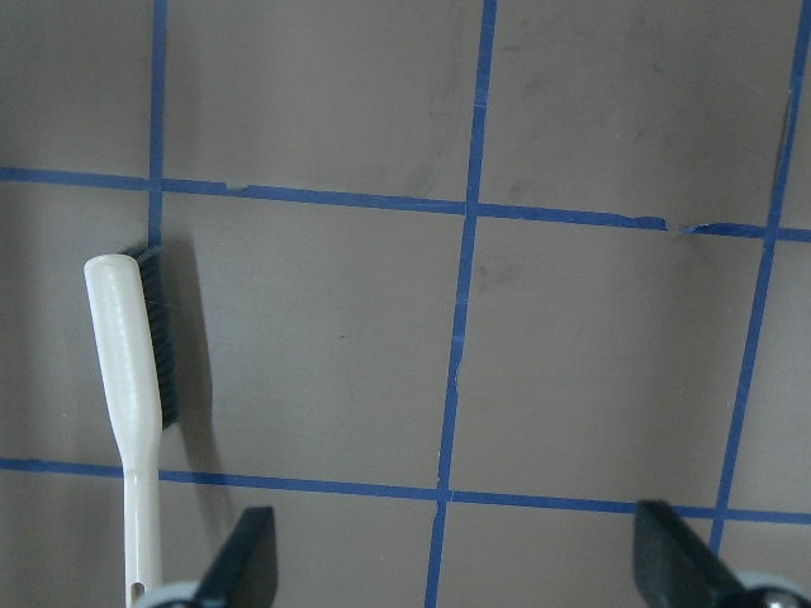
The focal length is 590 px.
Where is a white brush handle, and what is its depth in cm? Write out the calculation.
Pixel: (110, 275)
Edges: (114, 431), (161, 425)
Size in pixels = sqrt((161 - 114)^2 + (431 - 425)^2) = 47 px
True size: about 3.3 cm
Distance from the camera = focal length * true size / size in pixels = 590 * 3.3 / 47 = 41.4 cm
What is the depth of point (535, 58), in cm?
43.8
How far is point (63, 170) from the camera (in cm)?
44.9
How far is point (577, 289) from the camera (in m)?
0.47
